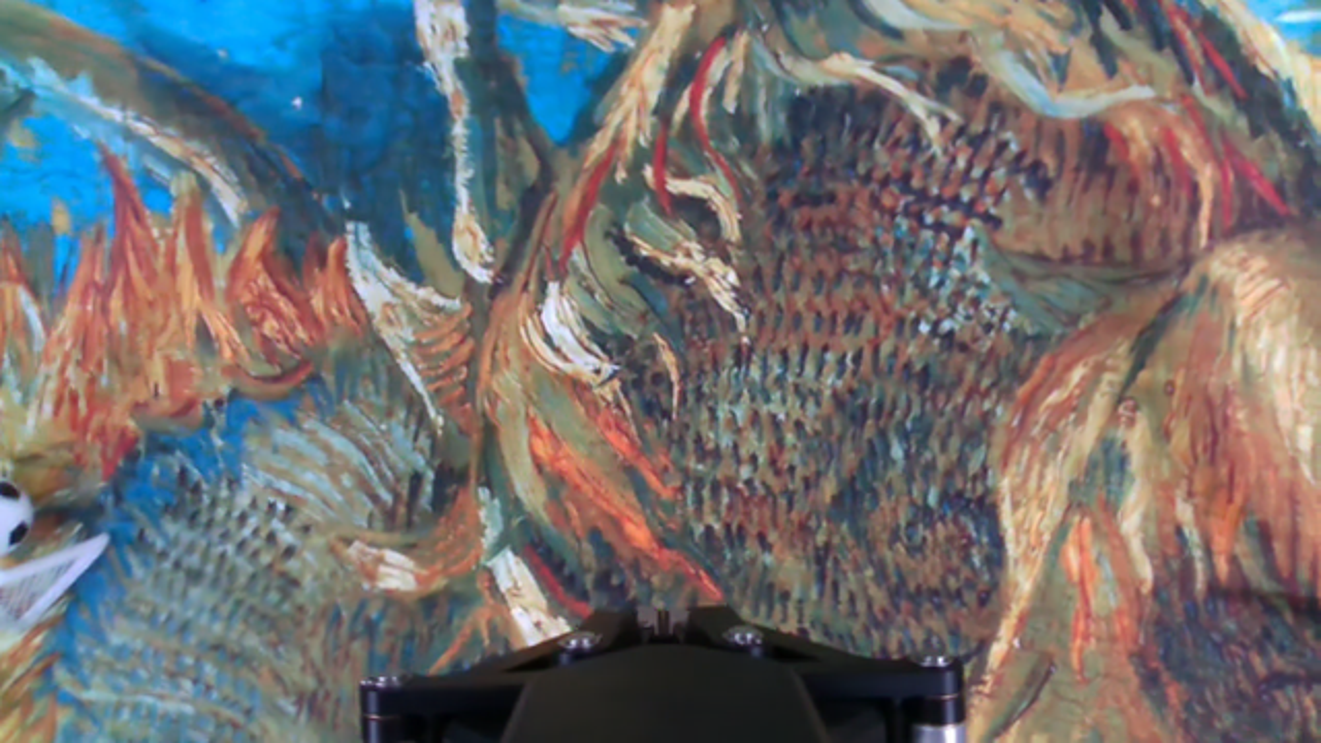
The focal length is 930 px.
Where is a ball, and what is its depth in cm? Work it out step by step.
Pixel: (15, 504)
Edges: (17, 488), (17, 545)
Span in pixels = 545 - 488 = 57 px
Physical span ~ 2.3 cm
Depth = focal length * physical span / span in pixels = 930 * 2.3 / 57 = 37.5 cm
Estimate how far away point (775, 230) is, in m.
0.371
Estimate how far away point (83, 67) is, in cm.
37.5
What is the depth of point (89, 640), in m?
0.398
